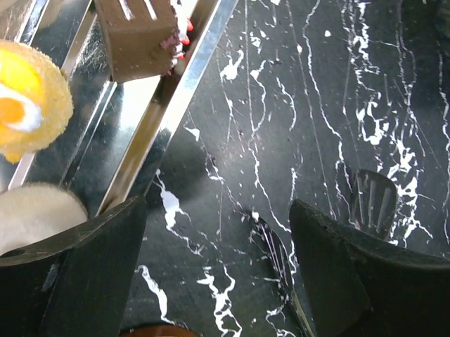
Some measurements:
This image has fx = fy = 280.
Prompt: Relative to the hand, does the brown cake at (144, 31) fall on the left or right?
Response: left

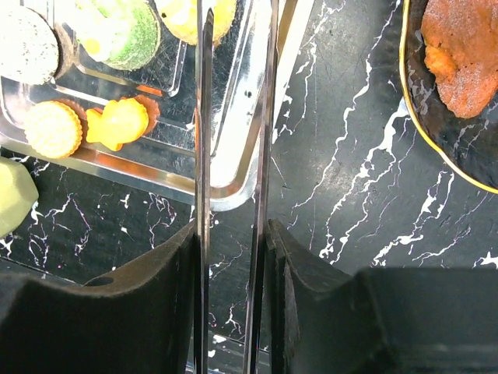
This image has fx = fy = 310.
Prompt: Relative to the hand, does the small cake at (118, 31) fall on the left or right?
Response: left

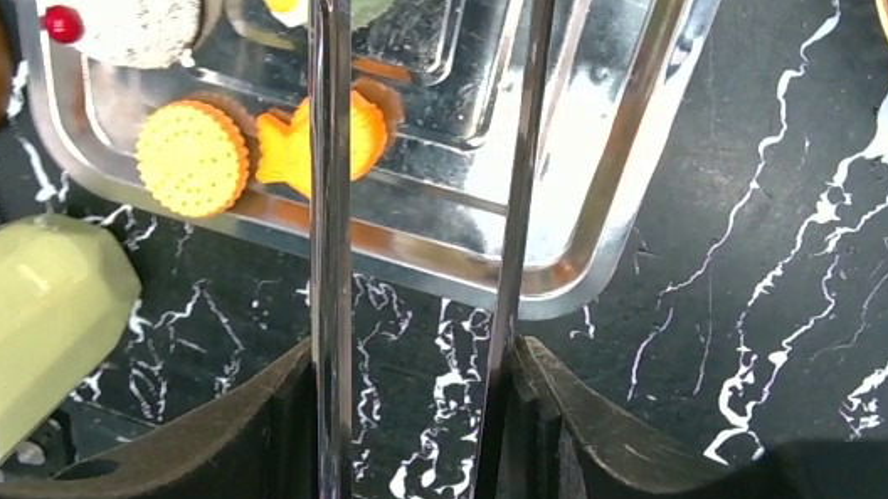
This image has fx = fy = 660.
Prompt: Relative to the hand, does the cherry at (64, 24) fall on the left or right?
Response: left

